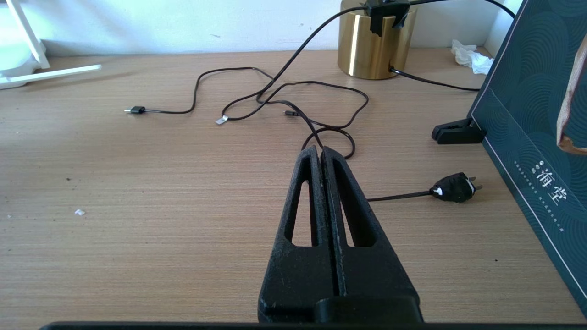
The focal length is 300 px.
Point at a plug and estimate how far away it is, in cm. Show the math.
Pixel: (453, 189)
Endpoints: (450, 175), (461, 202)
Size in the image = sqrt((461 - 450)^2 + (202 - 175)^2) = 29 px
Real size ≈ 3.2 cm
Depth = focal length * real size / size in the image = 300 * 3.2 / 29 = 33.1 cm
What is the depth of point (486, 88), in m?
0.393
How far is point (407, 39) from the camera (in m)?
0.474
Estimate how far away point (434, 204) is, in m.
0.340
